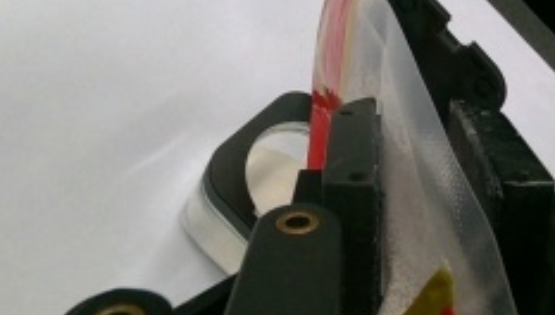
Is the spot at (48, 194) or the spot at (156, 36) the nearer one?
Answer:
spot at (48, 194)
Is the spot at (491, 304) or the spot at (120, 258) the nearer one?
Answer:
spot at (491, 304)
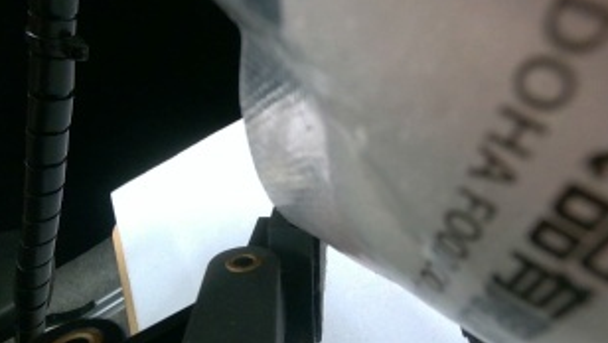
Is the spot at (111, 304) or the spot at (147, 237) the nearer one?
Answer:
spot at (147, 237)
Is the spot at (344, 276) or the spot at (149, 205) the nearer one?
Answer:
spot at (344, 276)
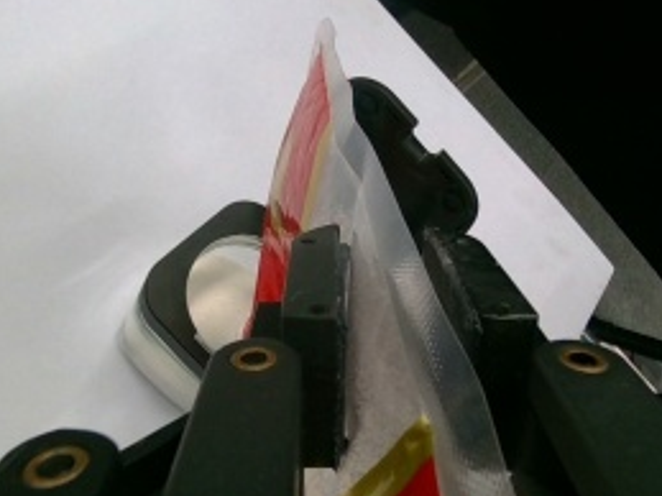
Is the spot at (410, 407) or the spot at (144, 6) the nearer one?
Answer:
spot at (410, 407)
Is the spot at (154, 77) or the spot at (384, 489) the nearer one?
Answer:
spot at (384, 489)
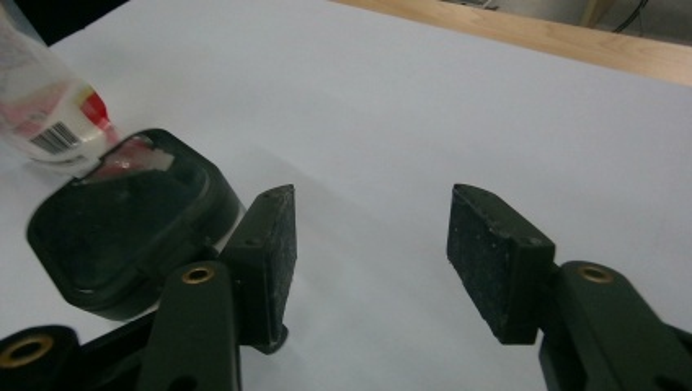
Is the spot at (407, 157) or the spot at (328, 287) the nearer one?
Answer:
spot at (328, 287)
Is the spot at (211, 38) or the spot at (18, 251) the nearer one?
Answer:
spot at (18, 251)
